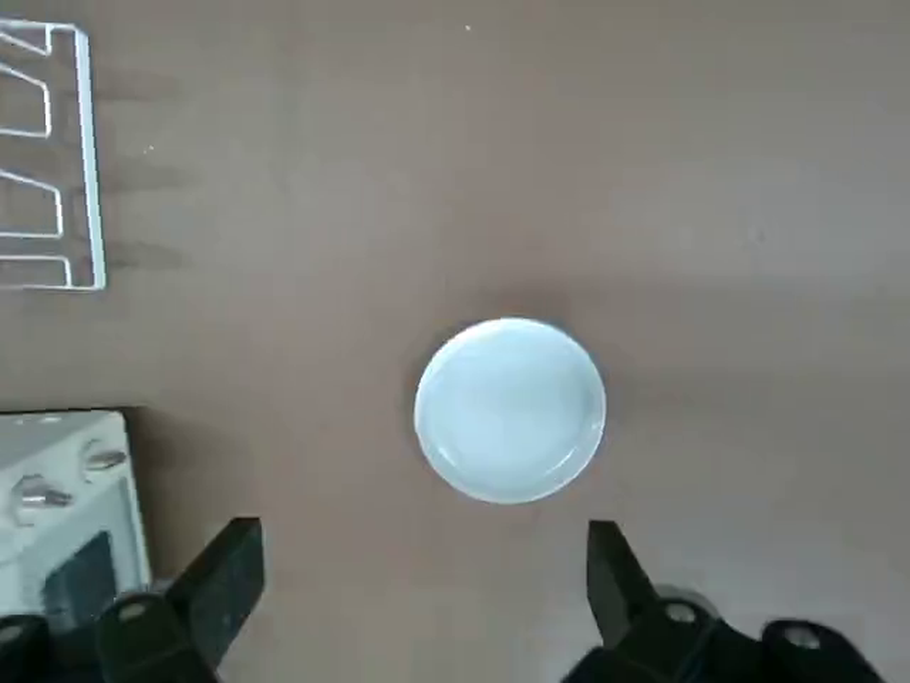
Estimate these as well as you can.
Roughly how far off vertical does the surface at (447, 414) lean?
87°.
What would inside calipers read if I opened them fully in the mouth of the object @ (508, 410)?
16.9 cm.
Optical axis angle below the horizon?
80°.
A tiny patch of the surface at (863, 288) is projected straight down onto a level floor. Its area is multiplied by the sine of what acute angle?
90°.
